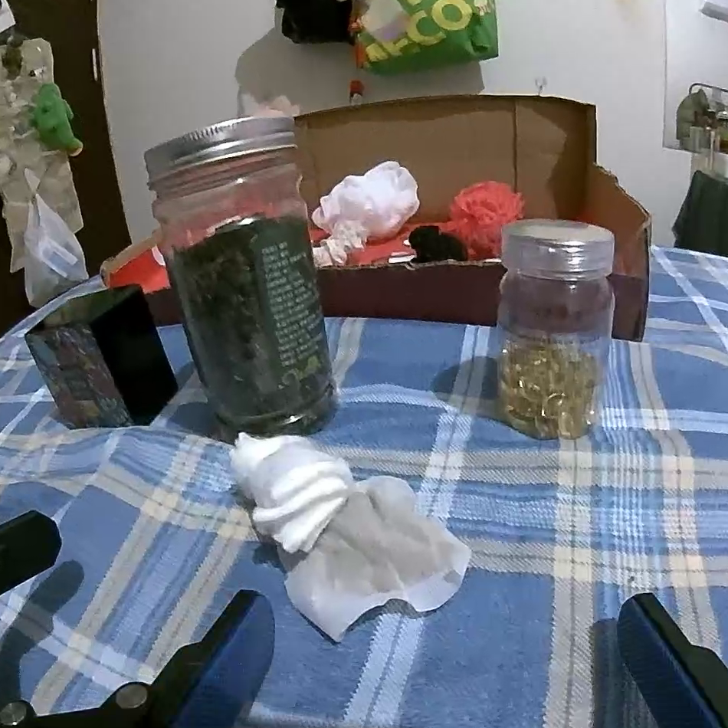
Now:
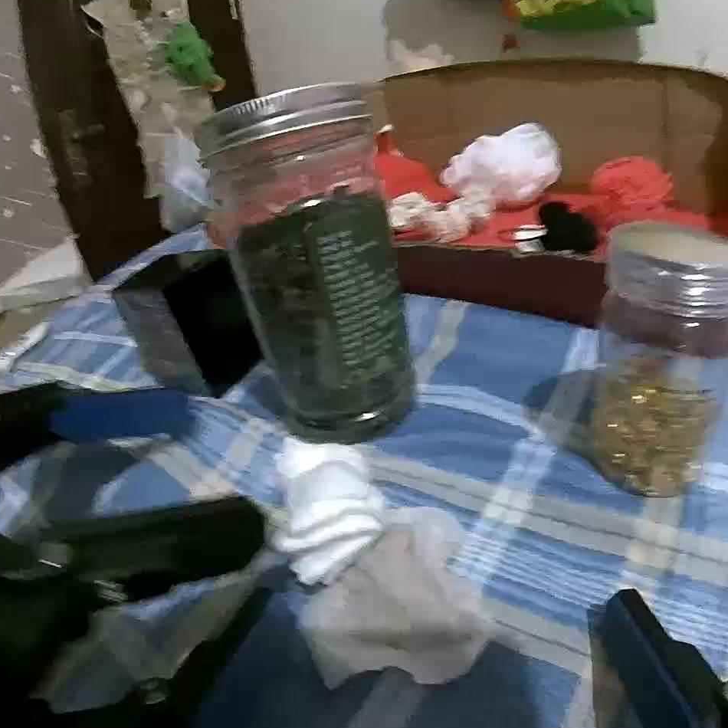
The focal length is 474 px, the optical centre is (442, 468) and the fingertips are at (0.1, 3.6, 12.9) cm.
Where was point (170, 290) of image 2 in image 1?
[95, 323]
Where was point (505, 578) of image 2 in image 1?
[461, 518]
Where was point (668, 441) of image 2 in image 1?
[569, 390]
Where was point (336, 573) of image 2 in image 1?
[314, 538]
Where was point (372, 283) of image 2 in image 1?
[303, 290]
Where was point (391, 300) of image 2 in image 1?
[316, 307]
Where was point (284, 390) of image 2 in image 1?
[219, 403]
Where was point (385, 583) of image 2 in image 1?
[362, 536]
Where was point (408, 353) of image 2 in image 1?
[329, 357]
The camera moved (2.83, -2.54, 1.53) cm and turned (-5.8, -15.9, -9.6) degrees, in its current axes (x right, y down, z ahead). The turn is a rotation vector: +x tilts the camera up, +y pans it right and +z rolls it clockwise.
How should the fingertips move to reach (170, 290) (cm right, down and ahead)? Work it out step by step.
Match in image 1: (95, 323)
Lens distortion: too large to triangulate
Depth ~ 17.2 cm
Right of the camera ~ -11.9 cm
Down from the camera ~ -7.8 cm
From the fingertips = (right, down, depth) - fingertips = (-11.9, -7.8, 17.2) - (0.1, 3.6, 12.9) = (-12.0, -11.4, 4.3) cm
Is that point where the fingertips would close? no
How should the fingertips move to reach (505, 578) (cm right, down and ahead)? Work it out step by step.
Match in image 1: (461, 518)
Lens distortion: small
With the camera's turn undone = (461, 518) rotated by (5.8, 15.9, 9.6) degrees = (592, 485)
Disparity in y = 485 - 578 = -93 px
Pixels from centre = 485 - 468 = 17 px
Depth = (focal length * move down - pixels from centre * move ahead) / disparity = (474 * (-2.54) - 17 * 1.53) / (-93) = (-1203.96 - 26.01) / (-93) = -1229.97 / (-93) = 13.2 cm
Right of the camera = (x - centre x) * depth / focal length = (505 - 442) * 13.2 / 474 = 1.8 cm
Down from the camera = (y - centre y) * depth / focal length = (578 - 468) * 13.2 / 474 = 3.1 cm
From the fingertips = (right, down, depth) - fingertips = (1.8, 3.1, 13.2) - (0.1, 3.6, 12.9) = (1.7, -0.5, 0.3) cm
Is that point where the fingertips would close? yes
